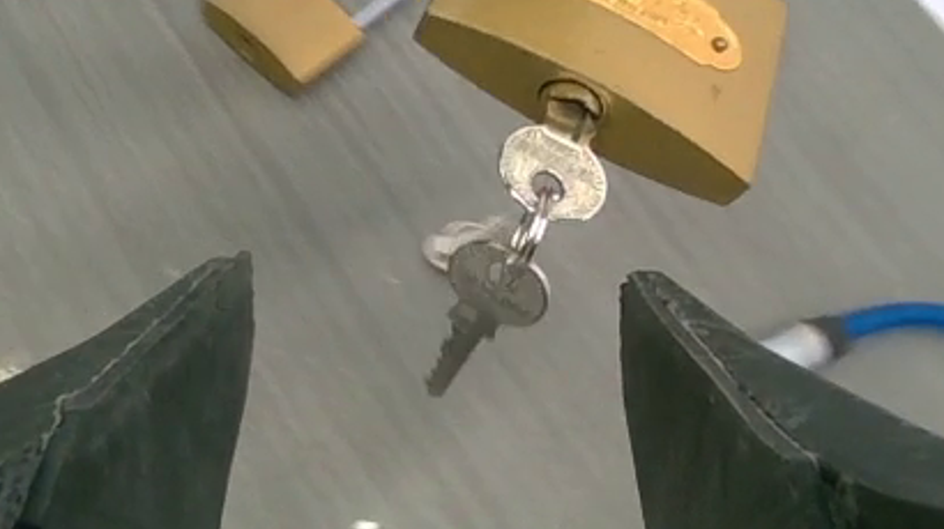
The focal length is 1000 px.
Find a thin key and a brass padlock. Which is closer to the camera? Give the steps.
Thin key: at (544, 157), depth ≈ 17.4 cm
Brass padlock: at (279, 19), depth ≈ 42.7 cm
Comparison: 17.4 < 42.7
Closer: thin key
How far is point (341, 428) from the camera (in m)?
0.36
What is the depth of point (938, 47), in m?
0.64
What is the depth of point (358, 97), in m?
0.44
